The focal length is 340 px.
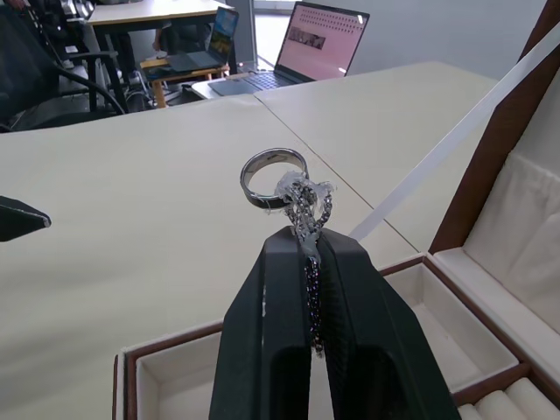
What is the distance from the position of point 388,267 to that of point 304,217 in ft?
0.35

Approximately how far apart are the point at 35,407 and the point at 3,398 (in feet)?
0.07

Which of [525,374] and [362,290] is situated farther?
[525,374]

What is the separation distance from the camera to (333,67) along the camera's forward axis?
3.223ft

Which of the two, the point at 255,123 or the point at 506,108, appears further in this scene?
the point at 255,123

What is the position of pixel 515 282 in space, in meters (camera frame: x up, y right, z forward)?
(-0.038, 0.122, 0.174)

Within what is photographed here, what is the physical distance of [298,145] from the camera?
1.399ft

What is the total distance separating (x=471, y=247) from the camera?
0.633 ft

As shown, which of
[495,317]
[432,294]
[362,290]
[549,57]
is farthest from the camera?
[432,294]

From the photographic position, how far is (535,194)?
16.2 centimetres

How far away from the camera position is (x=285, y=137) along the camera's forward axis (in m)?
0.45

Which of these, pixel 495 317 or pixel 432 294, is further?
pixel 432 294

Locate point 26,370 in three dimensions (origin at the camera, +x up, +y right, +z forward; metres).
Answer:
(-0.097, -0.152, 0.201)

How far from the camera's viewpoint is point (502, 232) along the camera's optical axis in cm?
17.8

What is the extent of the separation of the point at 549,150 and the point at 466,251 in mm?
68

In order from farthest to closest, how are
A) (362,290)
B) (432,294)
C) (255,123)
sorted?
(255,123) > (432,294) > (362,290)

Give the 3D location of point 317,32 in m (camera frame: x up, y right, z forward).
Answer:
(0.537, 0.112, 1.030)

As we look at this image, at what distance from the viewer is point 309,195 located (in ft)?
0.32

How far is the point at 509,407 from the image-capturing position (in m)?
0.14

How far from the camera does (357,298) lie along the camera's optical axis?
6.7cm

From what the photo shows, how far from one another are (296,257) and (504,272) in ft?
0.52

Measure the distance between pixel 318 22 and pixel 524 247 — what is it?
1036 millimetres

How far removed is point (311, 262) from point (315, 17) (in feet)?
3.68
